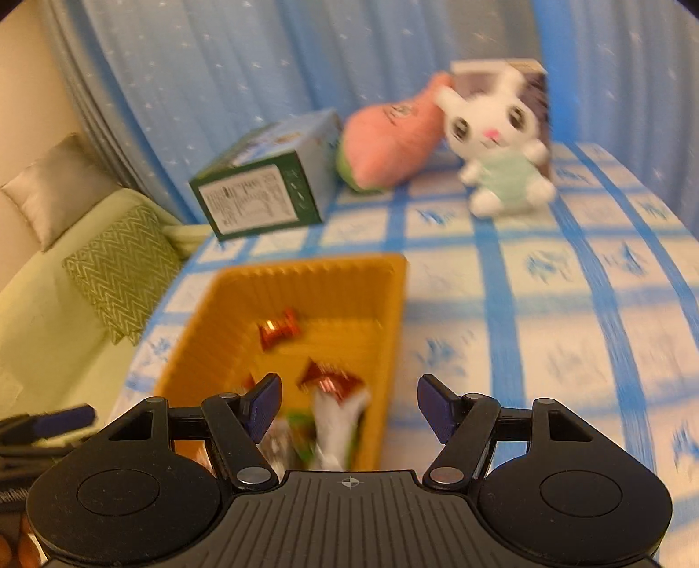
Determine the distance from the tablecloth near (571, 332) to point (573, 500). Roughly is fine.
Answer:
0.27 metres
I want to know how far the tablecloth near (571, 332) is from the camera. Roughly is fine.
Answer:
0.25 metres
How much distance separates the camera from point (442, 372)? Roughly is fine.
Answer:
0.27 metres
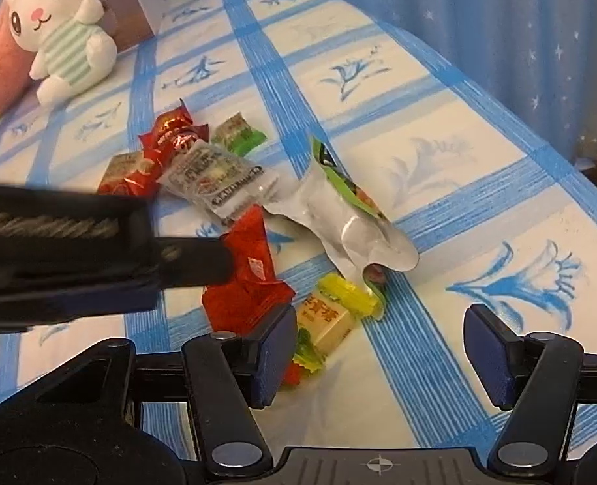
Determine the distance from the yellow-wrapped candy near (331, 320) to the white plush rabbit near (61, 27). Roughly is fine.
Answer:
0.46 metres
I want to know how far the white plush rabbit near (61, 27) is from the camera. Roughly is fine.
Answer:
0.46 metres
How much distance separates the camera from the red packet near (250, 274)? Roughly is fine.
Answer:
0.22 metres
